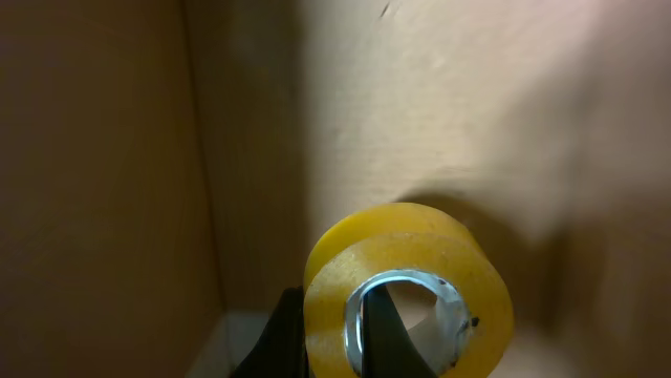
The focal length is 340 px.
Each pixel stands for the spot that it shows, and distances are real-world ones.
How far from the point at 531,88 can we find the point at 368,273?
0.261 feet

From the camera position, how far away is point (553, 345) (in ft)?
0.435

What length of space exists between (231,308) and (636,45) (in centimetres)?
16.8

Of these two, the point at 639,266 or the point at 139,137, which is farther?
the point at 639,266

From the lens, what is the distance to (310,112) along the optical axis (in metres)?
0.116

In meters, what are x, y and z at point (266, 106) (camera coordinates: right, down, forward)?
(-0.023, -0.028, 0.117)

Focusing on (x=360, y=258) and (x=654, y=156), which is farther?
(x=654, y=156)

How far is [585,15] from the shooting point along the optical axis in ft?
0.325

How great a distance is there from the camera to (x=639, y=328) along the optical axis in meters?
0.126

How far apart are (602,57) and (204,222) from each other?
14.2 cm

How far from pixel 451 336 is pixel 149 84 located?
0.354 ft

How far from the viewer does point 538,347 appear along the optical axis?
133 millimetres

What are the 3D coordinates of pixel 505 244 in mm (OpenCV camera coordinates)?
(63, 20, 122)

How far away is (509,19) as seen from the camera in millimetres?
102

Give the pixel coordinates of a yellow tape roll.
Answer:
(419,267)

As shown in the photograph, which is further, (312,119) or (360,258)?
(312,119)

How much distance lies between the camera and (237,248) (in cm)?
13.5

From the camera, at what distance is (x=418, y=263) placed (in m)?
0.080
